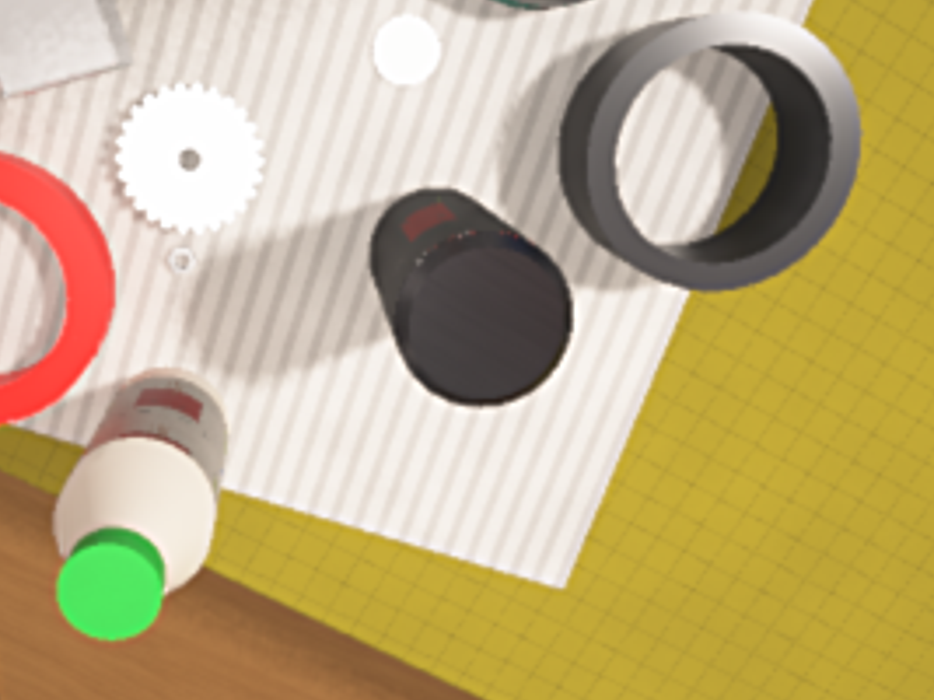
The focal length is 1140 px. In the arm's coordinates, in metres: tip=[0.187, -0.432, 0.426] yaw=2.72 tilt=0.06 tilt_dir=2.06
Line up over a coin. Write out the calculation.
Coin: pixel (407, 50)
Going straight down, the gripper lands at: (340, 215)
Error right in the picture ≈ 0.026 m
Error up in the picture ≈ 0.062 m
Picture right, in the arm's axes = (cos(yaw), sin(yaw)) = (cos(2.72), sin(2.72)) = (-0.912, 0.409)
Picture up, in the arm's axes = (-sin(yaw), cos(yaw)) = (-0.409, -0.912)
Move = error right * picture right + error up * picture up = 0.026 * (-0.912, 0.409) + 0.062 * (-0.409, -0.912) = (-0.049, -0.046) m
New position = tip + move = (0.187, -0.432) + (-0.049, -0.046) = (0.138, -0.478) m
Distance to move = sqrt((-0.049)^2 + (-0.046)^2) = 0.067 m
Already lined up (within 0.02 m)? 0.067 >= 0.02, so no
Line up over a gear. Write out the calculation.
Gear: pixel (166, 169)
Going straight down, the gripper lands at: (340, 215)
Error right in the picture ≈ -0.066 m
Error up in the picture ≈ 0.021 m
Picture right, in the arm's axes = (cos(yaw), sin(yaw)) = (cos(2.72), sin(2.72)) = (-0.912, 0.409)
Picture up, in the arm's axes = (-sin(yaw), cos(yaw)) = (-0.409, -0.912)
Move = error right * picture right + error up * picture up = -0.066 * (-0.912, 0.409) + 0.021 * (-0.409, -0.912) = (0.052, -0.046) m
New position = tip + move = (0.187, -0.432) + (0.052, -0.046) = (0.239, -0.478) m
Distance to move = sqrt(0.052^2 + (-0.046)^2) = 0.069 m
Already lined up (within 0.02 m)? 0.069 >= 0.02, so no
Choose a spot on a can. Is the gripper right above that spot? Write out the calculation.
Can: pixel (470, 299)
Going straight down, the gripper lands at: (340, 215)
Error right in the picture ≈ 0.032 m
Error up in the picture ≈ -0.008 m
Picture right, in the arm's axes = (cos(yaw), sin(yaw)) = (cos(2.72), sin(2.72)) = (-0.912, 0.409)
Picture up, in the arm's axes = (-sin(yaw), cos(yaw)) = (-0.409, -0.912)
Move = error right * picture right + error up * picture up = 0.032 * (-0.912, 0.409) + (-0.008) * (-0.409, -0.912) = (-0.026, 0.020) m
New position = tip + move = (0.187, -0.432) + (-0.026, 0.020) = (0.161, -0.412) m
Distance to move = sqrt((-0.026)^2 + 0.020^2) = 0.033 m
Lined up (within 0.02 m)? 0.033 >= 0.02, so no
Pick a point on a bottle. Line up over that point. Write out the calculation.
Bottle: pixel (141, 502)
Going straight down, the gripper lands at: (340, 215)
Error right in the picture ≈ -0.067 m
Error up in the picture ≈ -0.070 m
Picture right, in the arm's axes = (cos(yaw), sin(yaw)) = (cos(2.72), sin(2.72)) = (-0.912, 0.409)
Picture up, in the arm's axes = (-sin(yaw), cos(yaw)) = (-0.409, -0.912)
Move = error right * picture right + error up * picture up = -0.067 * (-0.912, 0.409) + (-0.070) * (-0.409, -0.912) = (0.090, 0.036) m
New position = tip + move = (0.187, -0.432) + (0.090, 0.036) = (0.277, -0.396) m
Distance to move = sqrt(0.090^2 + 0.036^2) = 0.097 m
Already lined up (within 0.02 m)? 0.097 >= 0.02, so no
